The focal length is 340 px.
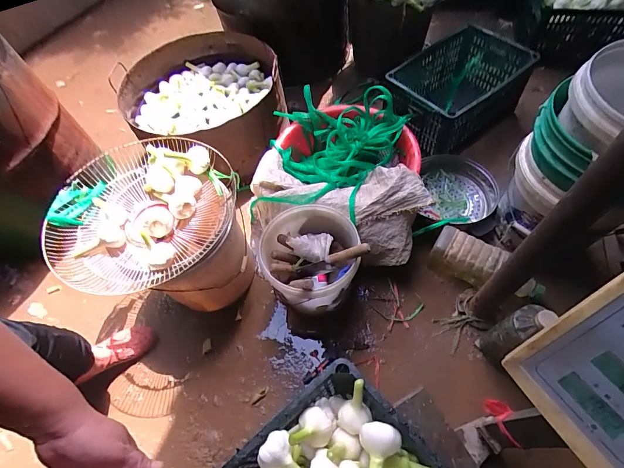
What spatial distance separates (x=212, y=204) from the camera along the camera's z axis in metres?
0.820

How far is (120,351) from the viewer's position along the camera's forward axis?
36.09 inches

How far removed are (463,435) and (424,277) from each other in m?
0.395

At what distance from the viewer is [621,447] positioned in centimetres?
28.5

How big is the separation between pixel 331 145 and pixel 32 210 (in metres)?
0.904

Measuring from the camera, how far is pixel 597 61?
2.287 feet

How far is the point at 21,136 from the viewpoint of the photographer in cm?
94.5

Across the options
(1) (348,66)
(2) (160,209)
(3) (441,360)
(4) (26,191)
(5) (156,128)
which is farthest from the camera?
(1) (348,66)

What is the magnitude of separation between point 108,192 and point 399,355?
847mm

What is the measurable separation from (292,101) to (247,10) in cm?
38.8

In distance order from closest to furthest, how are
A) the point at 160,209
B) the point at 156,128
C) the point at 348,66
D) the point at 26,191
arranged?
the point at 160,209 < the point at 26,191 < the point at 156,128 < the point at 348,66

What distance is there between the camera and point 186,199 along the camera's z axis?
791 millimetres

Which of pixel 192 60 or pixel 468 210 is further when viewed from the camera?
pixel 192 60

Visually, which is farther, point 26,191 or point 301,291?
point 26,191

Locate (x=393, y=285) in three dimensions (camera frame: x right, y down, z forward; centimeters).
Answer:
(23.7, 15.1, 99.3)

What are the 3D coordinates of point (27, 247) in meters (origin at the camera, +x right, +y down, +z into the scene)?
(-0.885, 0.043, 1.066)

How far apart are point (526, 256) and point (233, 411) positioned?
30.46 inches

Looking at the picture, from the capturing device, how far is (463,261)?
920 mm

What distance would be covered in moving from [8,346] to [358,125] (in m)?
0.985

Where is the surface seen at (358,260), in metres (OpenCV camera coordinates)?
(0.108, 0.062, 0.801)

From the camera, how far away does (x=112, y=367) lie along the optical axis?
0.935 metres

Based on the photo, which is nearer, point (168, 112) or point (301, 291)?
point (301, 291)

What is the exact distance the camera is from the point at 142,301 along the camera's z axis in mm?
1047
